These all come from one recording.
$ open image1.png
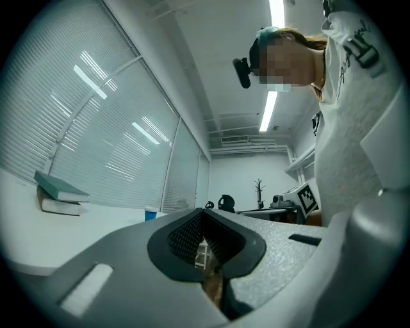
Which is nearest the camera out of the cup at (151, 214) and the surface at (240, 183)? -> cup at (151, 214)
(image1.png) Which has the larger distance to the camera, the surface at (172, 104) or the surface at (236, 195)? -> surface at (236, 195)
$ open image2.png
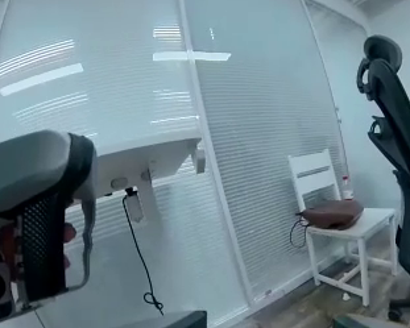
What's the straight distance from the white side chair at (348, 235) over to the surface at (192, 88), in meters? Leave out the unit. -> 1.10
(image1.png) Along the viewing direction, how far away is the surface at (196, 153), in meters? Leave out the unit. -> 2.39
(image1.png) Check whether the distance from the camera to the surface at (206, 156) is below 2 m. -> No
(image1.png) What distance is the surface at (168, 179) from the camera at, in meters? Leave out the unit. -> 1.27
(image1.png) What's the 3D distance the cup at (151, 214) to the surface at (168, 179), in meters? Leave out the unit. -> 0.88
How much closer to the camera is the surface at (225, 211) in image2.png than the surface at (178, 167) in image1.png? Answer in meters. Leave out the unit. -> 0.47
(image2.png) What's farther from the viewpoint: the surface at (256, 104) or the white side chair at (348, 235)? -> surface at (256, 104)
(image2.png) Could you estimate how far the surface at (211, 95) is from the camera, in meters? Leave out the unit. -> 1.15
